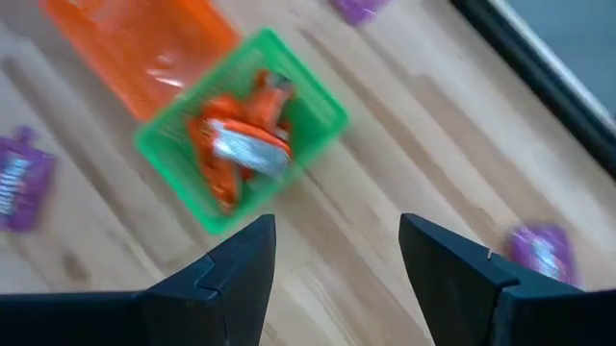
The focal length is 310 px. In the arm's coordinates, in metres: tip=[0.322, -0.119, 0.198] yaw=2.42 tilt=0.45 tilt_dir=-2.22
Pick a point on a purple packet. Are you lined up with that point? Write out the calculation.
Purple packet: pixel (26, 163)
Where the gripper would land: (332, 211)
Offset right in the image ≈ -0.314 m
Offset up in the image ≈ 0.045 m
Image right, in the arm's axes = (cos(yaw), sin(yaw)) = (cos(2.42), sin(2.42)) = (-0.751, 0.661)
Image up, in the arm's axes = (-sin(yaw), cos(yaw)) = (-0.661, -0.751)
Move = offset right * image right + offset up * image up = -0.314 * (-0.751, 0.661) + 0.045 * (-0.661, -0.751) = (0.206, -0.241) m
Goal = tip + move = (0.322, -0.119) + (0.206, -0.241) = (0.528, -0.360) m
Length of the move = sqrt(0.206^2 + (-0.241)^2) = 0.317 m
Lined up (within 0.02 m)? 0.317 >= 0.02, so no
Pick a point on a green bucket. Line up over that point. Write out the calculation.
Green bucket: pixel (315, 113)
Where the gripper would land: (332, 211)
Offset right in the image ≈ -0.018 m
Offset up in the image ≈ 0.096 m
Image right, in the arm's axes = (cos(yaw), sin(yaw)) = (cos(2.42), sin(2.42)) = (-0.751, 0.661)
Image up, in the arm's axes = (-sin(yaw), cos(yaw)) = (-0.661, -0.751)
Move = offset right * image right + offset up * image up = -0.018 * (-0.751, 0.661) + 0.096 * (-0.661, -0.751) = (-0.050, -0.084) m
Goal = tip + move = (0.322, -0.119) + (-0.050, -0.084) = (0.272, -0.203) m
Length of the move = sqrt((-0.050)^2 + (-0.084)^2) = 0.098 m
Lined up to begin with (within 0.02 m)? 0.098 >= 0.02, so no
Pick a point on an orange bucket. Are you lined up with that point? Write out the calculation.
Orange bucket: pixel (150, 42)
Where the gripper would land: (332, 211)
Offset right in the image ≈ -0.192 m
Offset up in the image ≈ 0.174 m
Image right, in the arm's axes = (cos(yaw), sin(yaw)) = (cos(2.42), sin(2.42)) = (-0.751, 0.661)
Image up, in the arm's axes = (-sin(yaw), cos(yaw)) = (-0.661, -0.751)
Move = offset right * image right + offset up * image up = -0.192 * (-0.751, 0.661) + 0.174 * (-0.661, -0.751) = (0.029, -0.258) m
Goal = tip + move = (0.322, -0.119) + (0.029, -0.258) = (0.351, -0.377) m
Length of the move = sqrt(0.029^2 + (-0.258)^2) = 0.260 m
Lined up (within 0.02 m)? 0.260 >= 0.02, so no
